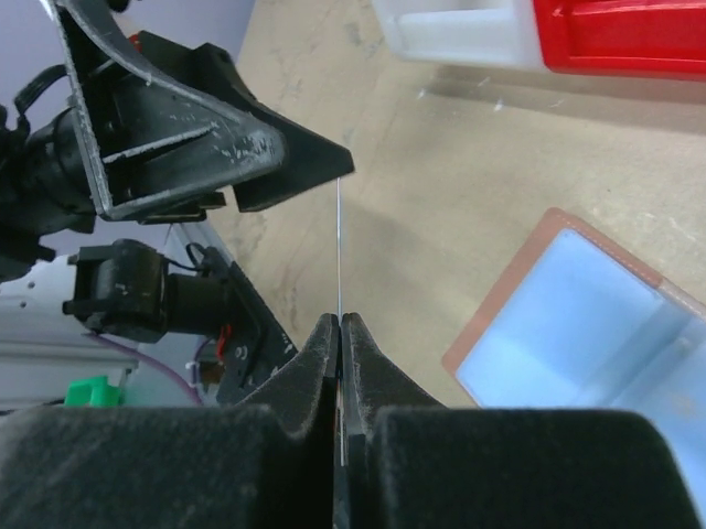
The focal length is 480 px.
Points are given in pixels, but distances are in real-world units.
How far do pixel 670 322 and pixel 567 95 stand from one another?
12.1cm

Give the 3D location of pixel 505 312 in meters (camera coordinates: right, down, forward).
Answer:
(0.077, 0.024, 0.242)

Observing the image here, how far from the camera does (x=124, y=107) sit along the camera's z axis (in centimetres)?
20.7

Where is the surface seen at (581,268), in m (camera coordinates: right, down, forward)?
(0.101, 0.002, 0.213)

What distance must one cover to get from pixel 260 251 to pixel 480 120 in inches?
11.16

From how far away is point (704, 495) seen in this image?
0.165m

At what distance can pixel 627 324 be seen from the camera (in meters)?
0.196

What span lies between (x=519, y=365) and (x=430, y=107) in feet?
0.591

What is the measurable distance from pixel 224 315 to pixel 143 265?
0.322 feet

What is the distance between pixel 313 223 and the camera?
16.50 inches

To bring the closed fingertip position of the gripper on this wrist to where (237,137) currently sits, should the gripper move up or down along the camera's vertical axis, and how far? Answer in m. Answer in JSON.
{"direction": "up", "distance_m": 0.068}

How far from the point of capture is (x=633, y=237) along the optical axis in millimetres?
204

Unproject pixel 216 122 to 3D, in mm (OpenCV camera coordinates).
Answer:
(-55, -57, 192)

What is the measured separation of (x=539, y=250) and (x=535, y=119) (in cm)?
7.3

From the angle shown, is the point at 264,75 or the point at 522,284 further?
the point at 264,75

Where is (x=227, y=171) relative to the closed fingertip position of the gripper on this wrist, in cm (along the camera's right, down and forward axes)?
(-4.7, -5.5, 4.4)

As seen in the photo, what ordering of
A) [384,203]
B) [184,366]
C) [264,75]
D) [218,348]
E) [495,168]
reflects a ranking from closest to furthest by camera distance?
1. [495,168]
2. [384,203]
3. [218,348]
4. [264,75]
5. [184,366]

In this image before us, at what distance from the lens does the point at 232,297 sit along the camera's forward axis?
1.648 feet

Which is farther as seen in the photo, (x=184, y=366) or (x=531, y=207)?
(x=184, y=366)

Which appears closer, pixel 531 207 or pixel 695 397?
pixel 695 397

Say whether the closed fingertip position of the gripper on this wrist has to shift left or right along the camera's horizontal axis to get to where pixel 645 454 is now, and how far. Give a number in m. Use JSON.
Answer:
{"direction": "right", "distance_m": 0.024}

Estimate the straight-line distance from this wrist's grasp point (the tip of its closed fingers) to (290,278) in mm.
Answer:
292

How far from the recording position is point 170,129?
20.0 cm

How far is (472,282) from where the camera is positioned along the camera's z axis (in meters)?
0.270

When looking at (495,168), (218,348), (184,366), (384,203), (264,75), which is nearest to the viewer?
(495,168)

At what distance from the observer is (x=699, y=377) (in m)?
0.174
